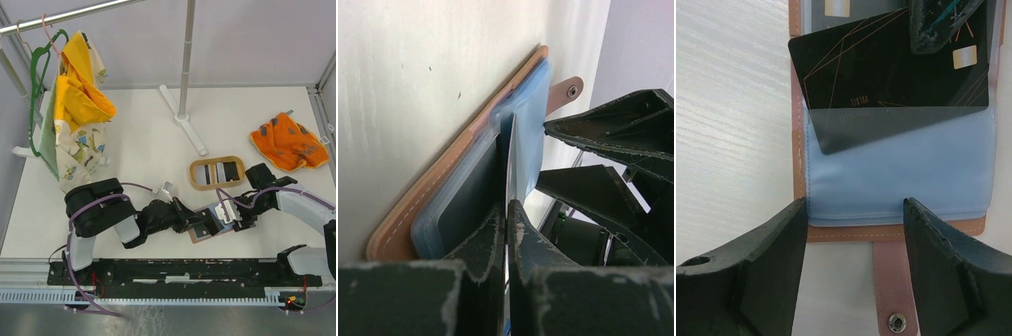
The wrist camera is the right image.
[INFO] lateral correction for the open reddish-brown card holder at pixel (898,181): right
